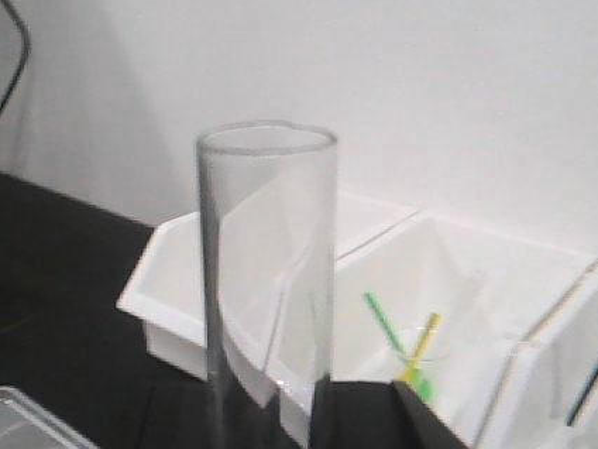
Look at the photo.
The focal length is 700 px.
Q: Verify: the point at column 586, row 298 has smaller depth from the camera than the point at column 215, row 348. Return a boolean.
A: false
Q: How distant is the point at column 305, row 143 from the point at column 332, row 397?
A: 0.037m
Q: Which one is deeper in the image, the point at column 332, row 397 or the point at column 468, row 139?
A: the point at column 468, row 139
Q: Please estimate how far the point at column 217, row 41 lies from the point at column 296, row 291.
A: 0.686m
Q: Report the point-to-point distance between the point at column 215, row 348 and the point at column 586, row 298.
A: 0.499m
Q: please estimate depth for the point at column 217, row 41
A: 0.750m
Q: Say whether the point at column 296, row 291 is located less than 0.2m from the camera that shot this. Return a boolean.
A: true
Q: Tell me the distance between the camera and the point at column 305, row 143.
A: 0.101m
